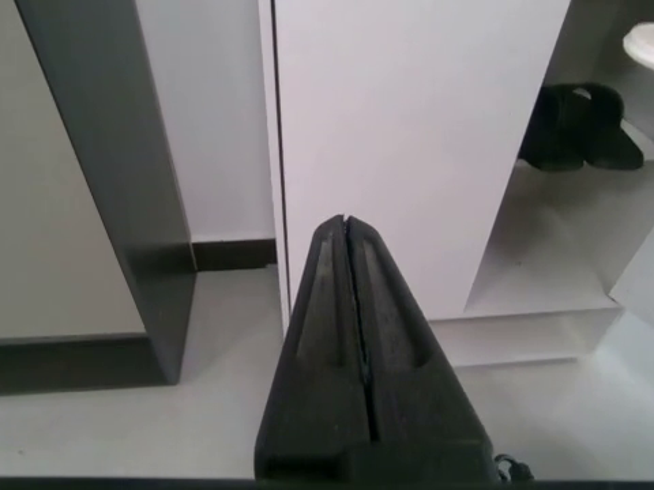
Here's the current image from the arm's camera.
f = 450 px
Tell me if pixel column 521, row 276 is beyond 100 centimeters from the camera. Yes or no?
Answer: No
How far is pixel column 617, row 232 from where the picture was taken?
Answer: 59.2 centimeters
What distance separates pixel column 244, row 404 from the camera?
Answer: 61.6 centimeters
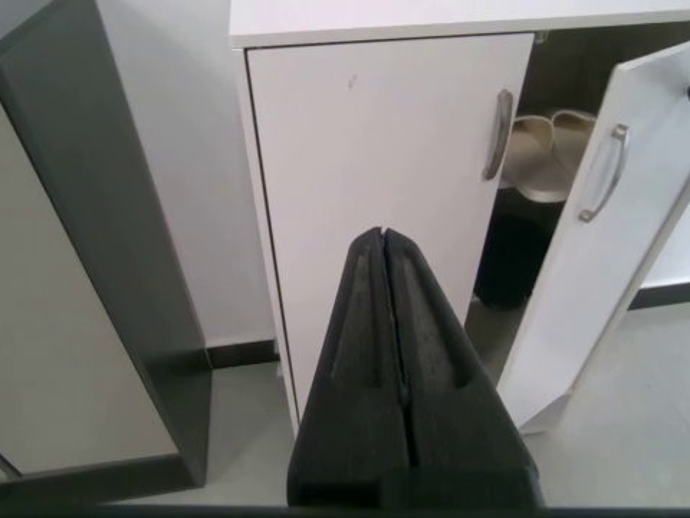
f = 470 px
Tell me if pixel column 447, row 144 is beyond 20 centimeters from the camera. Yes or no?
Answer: Yes
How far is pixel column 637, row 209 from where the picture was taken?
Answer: 52.6 centimeters
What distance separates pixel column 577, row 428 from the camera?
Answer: 84.4 centimeters
